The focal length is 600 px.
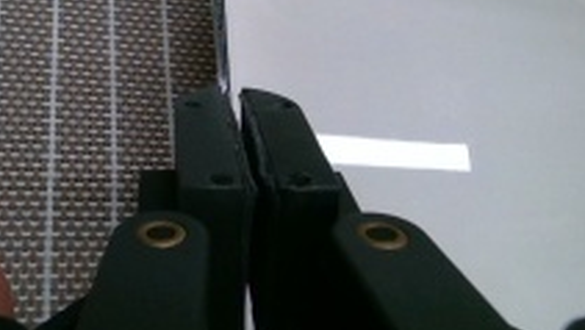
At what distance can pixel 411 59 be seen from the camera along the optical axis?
0.508ft

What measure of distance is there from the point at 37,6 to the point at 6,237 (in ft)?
0.169

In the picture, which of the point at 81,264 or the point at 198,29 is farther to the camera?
the point at 198,29

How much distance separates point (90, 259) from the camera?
4.42 inches

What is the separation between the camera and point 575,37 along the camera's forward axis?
0.185m

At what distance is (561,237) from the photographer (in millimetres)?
152

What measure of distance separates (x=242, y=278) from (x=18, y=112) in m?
0.065

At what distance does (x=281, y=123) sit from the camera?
0.289 ft

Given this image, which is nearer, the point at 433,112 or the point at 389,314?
the point at 389,314

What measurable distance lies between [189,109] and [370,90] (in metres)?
0.061

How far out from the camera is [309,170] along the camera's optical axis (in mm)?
79

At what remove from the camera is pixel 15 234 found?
108 millimetres

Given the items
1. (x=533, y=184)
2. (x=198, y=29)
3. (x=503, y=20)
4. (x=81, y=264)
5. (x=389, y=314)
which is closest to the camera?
(x=389, y=314)

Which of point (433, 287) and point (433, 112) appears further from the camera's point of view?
point (433, 112)

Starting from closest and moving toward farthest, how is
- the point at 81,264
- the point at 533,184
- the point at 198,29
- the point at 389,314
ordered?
1. the point at 389,314
2. the point at 81,264
3. the point at 198,29
4. the point at 533,184

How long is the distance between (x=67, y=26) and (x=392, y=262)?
0.299 ft

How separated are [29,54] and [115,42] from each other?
19mm

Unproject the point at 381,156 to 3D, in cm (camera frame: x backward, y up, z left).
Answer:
(-13.6, 0.2, -1.8)

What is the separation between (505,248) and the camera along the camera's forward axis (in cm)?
14.2

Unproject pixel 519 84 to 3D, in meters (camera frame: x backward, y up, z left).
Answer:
(-0.170, 0.022, -0.059)

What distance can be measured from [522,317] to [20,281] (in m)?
0.099

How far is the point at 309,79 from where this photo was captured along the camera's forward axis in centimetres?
13.6

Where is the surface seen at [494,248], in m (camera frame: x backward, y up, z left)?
(-0.140, -0.017, -0.042)
